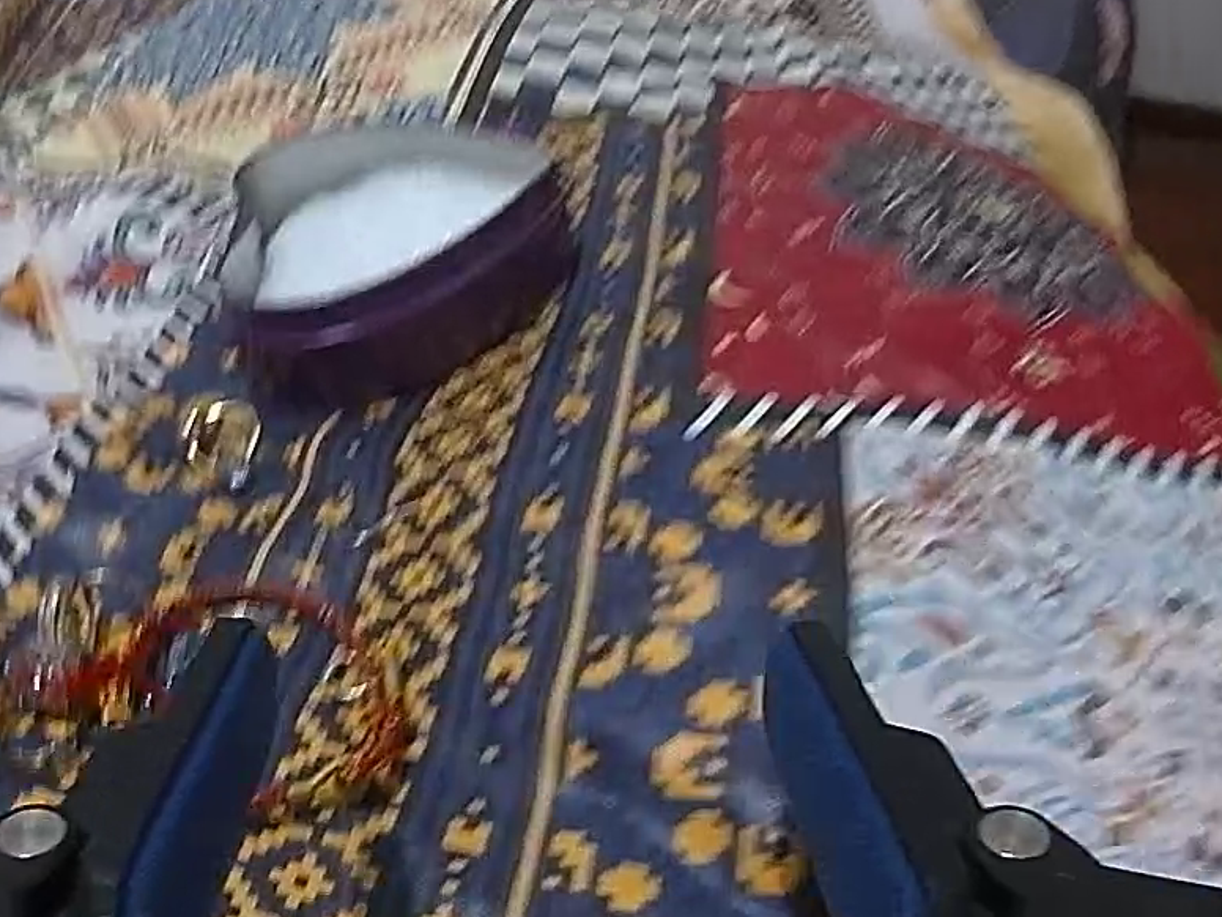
- Is the heart-shaped purple box near (396, 336) more than 20 cm in width?
Options: Yes | No
- No
- Does the heart-shaped purple box near (396, 336) need to be pushed right or left to be horizontally centred in the photo?
Options: left | right
- right
